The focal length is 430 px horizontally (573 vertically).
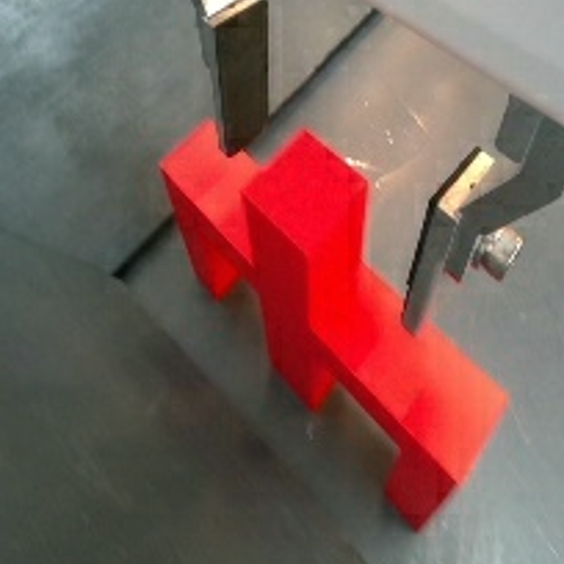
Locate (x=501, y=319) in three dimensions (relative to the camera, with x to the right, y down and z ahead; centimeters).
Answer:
(11.8, 1.5, 22.8)

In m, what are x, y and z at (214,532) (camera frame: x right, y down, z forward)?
(-0.023, 0.065, 0.149)

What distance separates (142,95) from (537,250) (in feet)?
0.783

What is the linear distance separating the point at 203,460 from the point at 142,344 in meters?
0.060

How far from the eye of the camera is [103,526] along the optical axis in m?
0.129

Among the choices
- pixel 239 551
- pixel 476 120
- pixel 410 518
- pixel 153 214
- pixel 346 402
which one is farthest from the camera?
pixel 476 120

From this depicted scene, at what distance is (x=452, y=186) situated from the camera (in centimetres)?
11.1

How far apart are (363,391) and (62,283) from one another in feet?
0.495

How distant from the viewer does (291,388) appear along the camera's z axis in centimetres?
22.0

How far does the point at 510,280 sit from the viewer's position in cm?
23.7

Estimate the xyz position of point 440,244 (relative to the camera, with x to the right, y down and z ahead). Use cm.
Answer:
(4.2, -0.7, 11.4)

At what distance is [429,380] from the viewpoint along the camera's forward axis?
146 millimetres

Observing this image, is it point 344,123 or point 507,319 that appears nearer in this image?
point 507,319

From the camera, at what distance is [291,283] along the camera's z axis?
0.493 feet

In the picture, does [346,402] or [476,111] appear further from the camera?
[476,111]

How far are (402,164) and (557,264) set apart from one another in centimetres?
10.0

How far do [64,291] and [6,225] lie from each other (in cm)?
4.8

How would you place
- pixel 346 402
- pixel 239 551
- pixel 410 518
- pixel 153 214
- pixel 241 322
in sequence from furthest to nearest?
pixel 153 214, pixel 241 322, pixel 346 402, pixel 410 518, pixel 239 551

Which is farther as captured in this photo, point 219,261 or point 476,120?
point 476,120

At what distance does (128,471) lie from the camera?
149 mm

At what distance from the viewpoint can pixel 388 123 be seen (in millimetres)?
295

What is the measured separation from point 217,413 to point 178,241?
3.77 inches

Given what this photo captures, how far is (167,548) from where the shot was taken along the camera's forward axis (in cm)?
13.5
